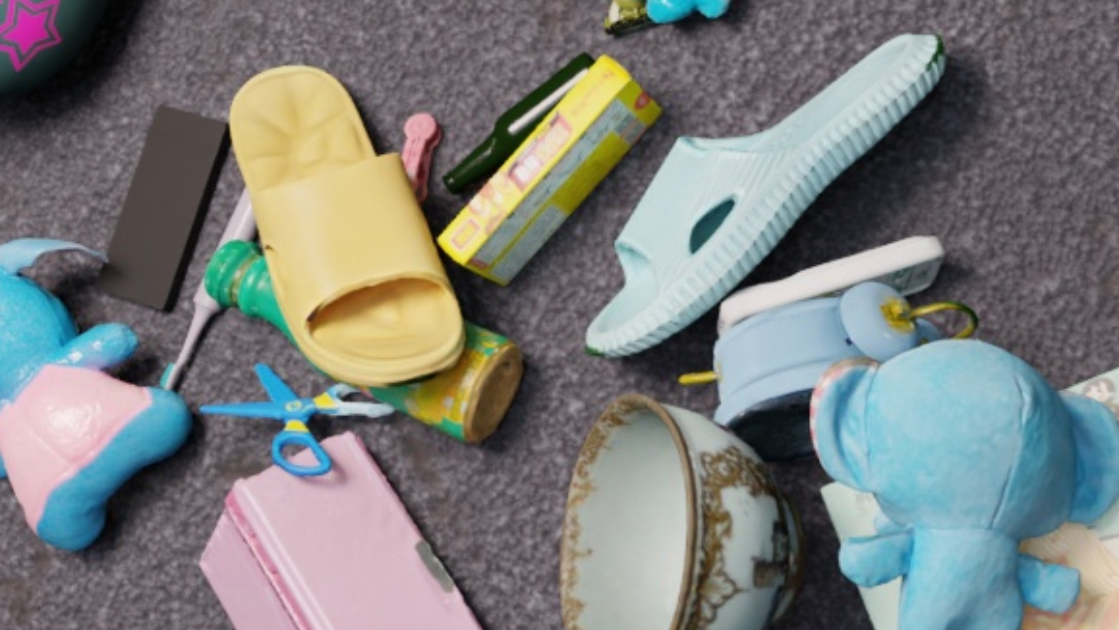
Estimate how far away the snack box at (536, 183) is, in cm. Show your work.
Opposite edges: (634, 79), (464, 267)
True size across the view ≈ 15.6 cm
Size in the image = √((634 − 464)² + (267 − 79)²) = 253 px
Focal length ≈ 1770 px
Distance from the camera = focal length × true size ÷ size in the image = 1770 × 15.6 ÷ 253 = 109.1 cm
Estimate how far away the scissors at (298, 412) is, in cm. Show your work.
Opposite edges: (200, 408), (394, 410)
True size across the view ≈ 12.2 cm
Size in the image = √((394 − 200)² + (410 − 408)²) = 194 px
Distance from the camera = focal length × true size ÷ size in the image = 1770 × 12.2 ÷ 194 = 111.3 cm
